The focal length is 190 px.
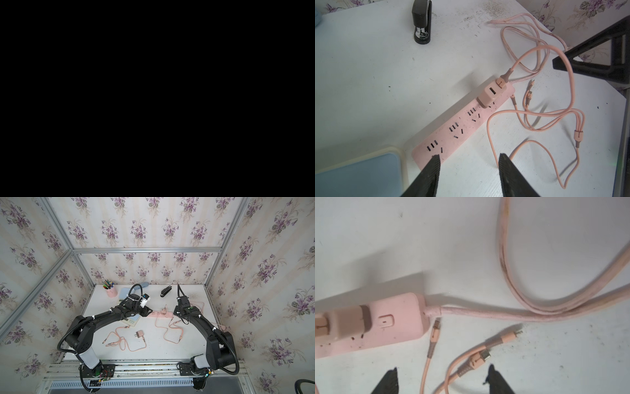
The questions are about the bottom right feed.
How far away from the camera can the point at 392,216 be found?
0.679 feet

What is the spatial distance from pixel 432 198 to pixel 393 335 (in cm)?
14.9

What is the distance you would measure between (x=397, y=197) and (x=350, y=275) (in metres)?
0.110

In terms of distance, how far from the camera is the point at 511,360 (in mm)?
203

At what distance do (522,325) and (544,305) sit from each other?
0.093 feet

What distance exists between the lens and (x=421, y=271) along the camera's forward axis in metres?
0.206

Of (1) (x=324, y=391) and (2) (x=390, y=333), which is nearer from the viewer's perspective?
(2) (x=390, y=333)

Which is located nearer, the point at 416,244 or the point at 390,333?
the point at 390,333

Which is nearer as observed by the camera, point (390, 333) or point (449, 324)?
point (390, 333)

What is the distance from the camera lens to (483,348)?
0.658 feet

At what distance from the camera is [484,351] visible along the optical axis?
0.658 ft

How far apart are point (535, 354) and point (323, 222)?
296 millimetres

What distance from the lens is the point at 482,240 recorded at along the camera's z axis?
20.1 cm

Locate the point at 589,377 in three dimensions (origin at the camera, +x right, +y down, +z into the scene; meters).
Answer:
(0.103, 0.068, 0.199)

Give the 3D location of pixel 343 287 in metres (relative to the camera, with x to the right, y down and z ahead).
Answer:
(-0.166, -0.009, 0.213)

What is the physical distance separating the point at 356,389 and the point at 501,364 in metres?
0.174

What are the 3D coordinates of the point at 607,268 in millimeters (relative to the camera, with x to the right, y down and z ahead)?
(122, -25, 194)

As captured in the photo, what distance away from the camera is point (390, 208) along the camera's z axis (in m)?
0.207

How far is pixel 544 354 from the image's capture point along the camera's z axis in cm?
20.1

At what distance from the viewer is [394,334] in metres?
0.181

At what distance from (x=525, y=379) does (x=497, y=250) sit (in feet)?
0.401
